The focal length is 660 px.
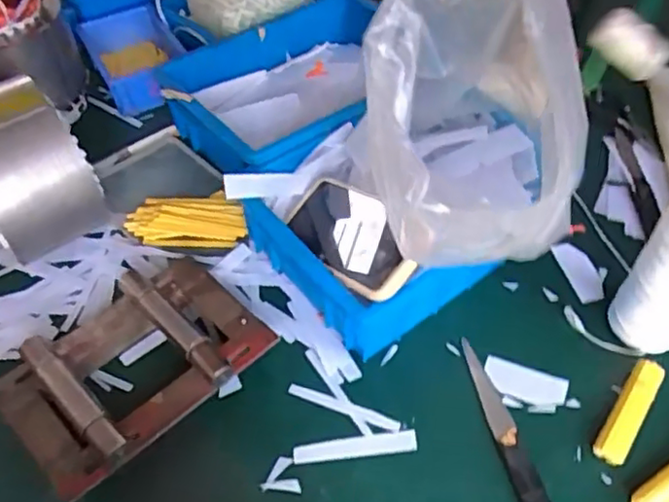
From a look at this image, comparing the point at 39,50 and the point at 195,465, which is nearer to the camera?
the point at 195,465

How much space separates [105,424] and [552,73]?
40.8cm

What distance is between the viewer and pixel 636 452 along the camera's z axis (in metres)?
0.510

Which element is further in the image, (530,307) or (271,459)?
(530,307)

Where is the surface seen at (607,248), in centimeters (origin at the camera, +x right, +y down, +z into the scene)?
(27.8, -0.2, 65.7)

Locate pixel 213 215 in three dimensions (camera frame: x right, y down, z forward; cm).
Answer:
(-12.4, -3.6, 68.6)

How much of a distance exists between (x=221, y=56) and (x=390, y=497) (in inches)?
21.35

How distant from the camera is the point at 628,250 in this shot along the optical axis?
2.149 ft

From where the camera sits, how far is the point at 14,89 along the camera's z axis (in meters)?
0.591

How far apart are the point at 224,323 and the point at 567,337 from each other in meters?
0.309

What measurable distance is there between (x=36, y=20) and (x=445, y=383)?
559mm

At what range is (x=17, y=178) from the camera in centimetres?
57.1

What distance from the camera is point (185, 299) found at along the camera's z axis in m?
0.603

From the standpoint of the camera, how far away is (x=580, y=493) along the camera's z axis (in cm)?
50.3

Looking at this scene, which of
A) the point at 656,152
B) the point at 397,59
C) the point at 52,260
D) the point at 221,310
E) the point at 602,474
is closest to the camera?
the point at 397,59

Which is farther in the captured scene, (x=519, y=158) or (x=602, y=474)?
(x=519, y=158)

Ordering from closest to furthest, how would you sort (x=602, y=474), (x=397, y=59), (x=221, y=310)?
1. (x=397, y=59)
2. (x=602, y=474)
3. (x=221, y=310)

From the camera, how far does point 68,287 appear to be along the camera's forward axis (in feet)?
2.117

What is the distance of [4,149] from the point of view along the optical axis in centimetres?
56.8

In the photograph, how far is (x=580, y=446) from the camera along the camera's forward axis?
519 millimetres

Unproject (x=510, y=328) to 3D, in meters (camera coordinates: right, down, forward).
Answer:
(0.162, 0.071, 0.597)

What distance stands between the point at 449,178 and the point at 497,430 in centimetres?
23.5

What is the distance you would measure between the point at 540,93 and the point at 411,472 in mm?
368
